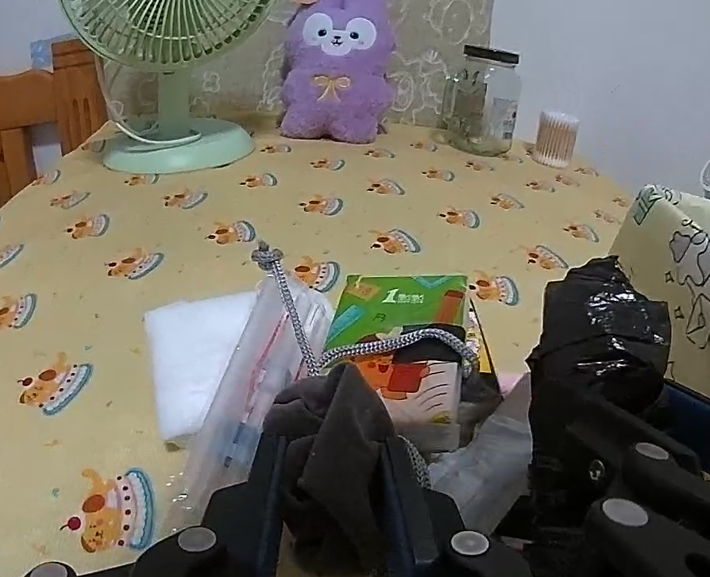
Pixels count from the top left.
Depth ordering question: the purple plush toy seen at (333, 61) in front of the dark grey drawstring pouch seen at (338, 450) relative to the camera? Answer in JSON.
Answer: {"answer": false}
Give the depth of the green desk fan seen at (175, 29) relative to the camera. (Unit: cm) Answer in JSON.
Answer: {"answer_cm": 36.0}
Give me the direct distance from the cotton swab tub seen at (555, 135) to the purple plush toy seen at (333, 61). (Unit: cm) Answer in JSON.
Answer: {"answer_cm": 30.1}
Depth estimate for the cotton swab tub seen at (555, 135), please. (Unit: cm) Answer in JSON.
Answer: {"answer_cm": 59.2}
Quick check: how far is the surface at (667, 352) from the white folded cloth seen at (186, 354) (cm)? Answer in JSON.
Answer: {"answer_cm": 17.5}
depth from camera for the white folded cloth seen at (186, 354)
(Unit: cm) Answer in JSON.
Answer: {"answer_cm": 19.2}
